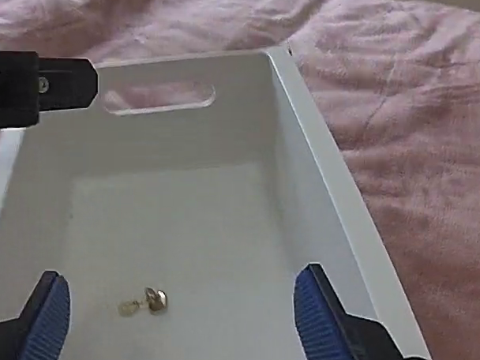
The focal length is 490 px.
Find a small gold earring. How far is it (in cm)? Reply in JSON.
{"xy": [155, 298], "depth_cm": 28.6}
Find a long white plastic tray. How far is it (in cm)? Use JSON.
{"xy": [208, 201], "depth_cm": 35.2}
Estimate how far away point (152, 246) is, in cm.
32.3
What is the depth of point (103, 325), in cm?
27.5
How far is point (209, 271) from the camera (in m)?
0.303
